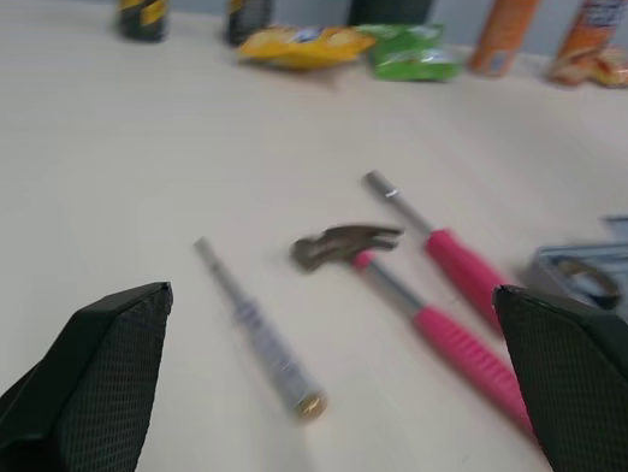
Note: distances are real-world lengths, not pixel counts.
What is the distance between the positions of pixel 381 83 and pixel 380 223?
0.322m

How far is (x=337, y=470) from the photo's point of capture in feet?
0.613

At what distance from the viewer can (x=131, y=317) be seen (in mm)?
79

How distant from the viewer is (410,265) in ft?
0.996

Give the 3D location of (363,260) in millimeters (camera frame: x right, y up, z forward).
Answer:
(30, -15, 291)

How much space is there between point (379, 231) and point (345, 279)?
0.051 meters

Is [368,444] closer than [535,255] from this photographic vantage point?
Yes

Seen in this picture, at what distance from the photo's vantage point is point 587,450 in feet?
0.237

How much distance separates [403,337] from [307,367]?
58 mm

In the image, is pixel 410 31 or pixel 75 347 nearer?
pixel 75 347

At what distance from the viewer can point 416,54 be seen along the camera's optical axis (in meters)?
0.632

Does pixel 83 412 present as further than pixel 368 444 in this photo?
No

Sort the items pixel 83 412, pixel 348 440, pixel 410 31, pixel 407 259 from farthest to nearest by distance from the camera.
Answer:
pixel 410 31 → pixel 407 259 → pixel 348 440 → pixel 83 412

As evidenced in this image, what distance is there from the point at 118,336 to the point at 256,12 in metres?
0.594

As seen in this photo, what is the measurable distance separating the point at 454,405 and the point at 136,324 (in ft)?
0.597

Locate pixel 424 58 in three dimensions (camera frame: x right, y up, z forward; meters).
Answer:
(0.142, 0.228, 0.629)

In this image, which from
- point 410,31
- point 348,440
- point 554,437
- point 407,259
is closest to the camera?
point 554,437

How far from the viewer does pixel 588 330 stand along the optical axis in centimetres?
7.3

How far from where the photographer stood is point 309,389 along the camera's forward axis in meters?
0.211

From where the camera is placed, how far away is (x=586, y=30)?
2.266ft

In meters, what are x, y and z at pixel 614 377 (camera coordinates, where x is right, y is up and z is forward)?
(0.041, -0.020, 0.067)

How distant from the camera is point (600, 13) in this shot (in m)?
0.677

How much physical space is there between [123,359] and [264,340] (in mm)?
159
